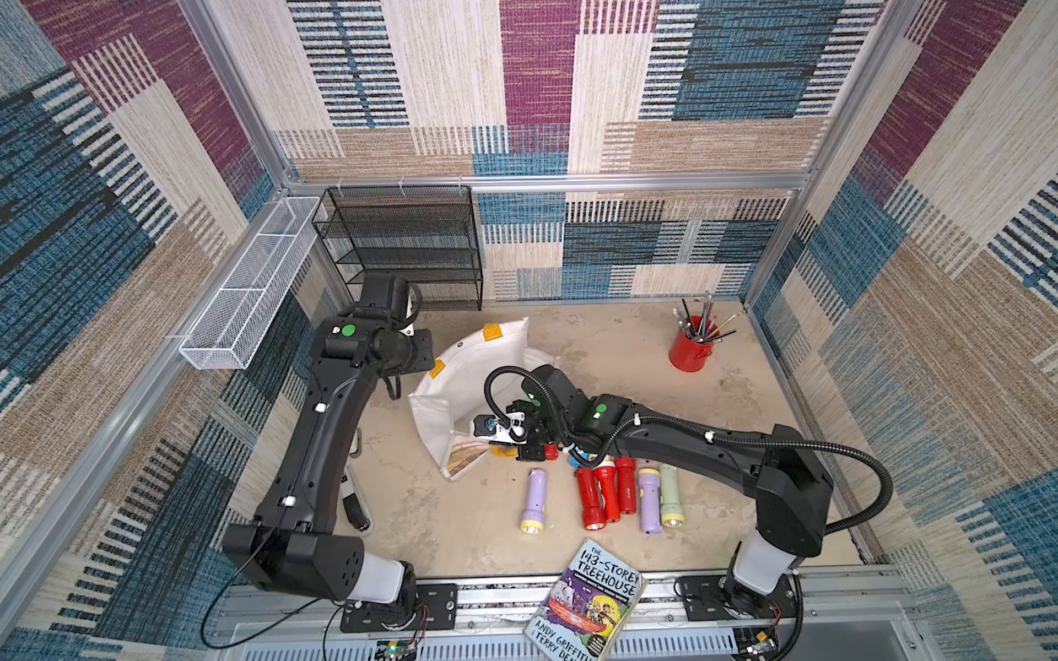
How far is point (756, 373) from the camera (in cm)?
108.3
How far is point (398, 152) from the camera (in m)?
0.912
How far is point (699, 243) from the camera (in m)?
1.130
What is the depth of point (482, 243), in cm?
111.6
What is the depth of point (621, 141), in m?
0.904
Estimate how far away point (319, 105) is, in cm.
83.1
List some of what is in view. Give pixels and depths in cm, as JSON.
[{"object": "purple flashlight", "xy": [650, 485], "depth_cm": 85.8}, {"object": "white wire mesh basket", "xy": [278, 252], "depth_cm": 86.1}, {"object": "red pencil cup", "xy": [690, 348], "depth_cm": 101.0}, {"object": "purple flashlight lone", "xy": [536, 478], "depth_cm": 87.7}]
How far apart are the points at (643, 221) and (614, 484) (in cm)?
65.2
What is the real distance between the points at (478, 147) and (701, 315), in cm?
65.6
